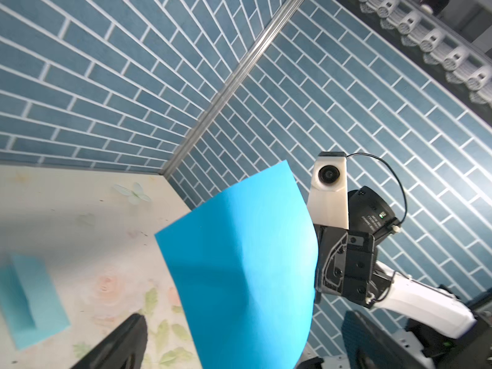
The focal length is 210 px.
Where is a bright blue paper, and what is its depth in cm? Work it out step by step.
Location: (23, 287)
Edge pixels: (11, 260), (44, 339)
Apparent span = √((44 − 11)² + (339 − 260)²) = 86 px
Physical span ≈ 12.7 cm
Distance from the camera = focal length × physical span / apparent span = 210 × 12.7 / 86 = 31.0 cm
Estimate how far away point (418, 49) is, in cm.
59.5
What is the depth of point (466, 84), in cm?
56.5
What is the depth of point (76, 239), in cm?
41.4
